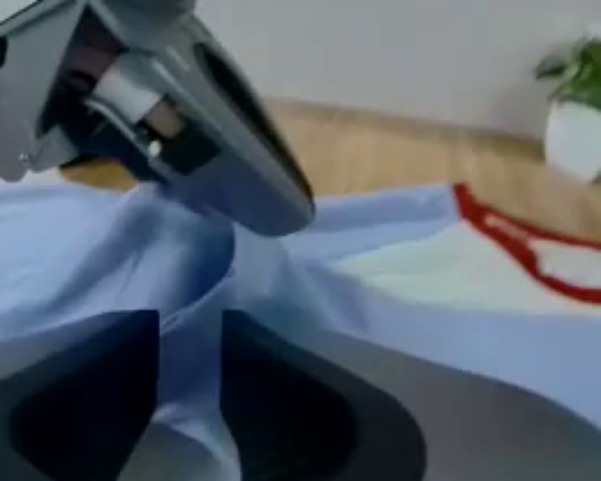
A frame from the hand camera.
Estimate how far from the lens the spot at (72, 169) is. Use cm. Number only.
25.7
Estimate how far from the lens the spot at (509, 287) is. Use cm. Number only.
19.1
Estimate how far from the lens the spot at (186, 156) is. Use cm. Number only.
10.7
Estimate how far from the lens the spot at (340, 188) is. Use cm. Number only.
28.1
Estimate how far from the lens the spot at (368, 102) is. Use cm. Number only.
42.2
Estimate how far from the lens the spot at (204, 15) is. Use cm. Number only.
39.9
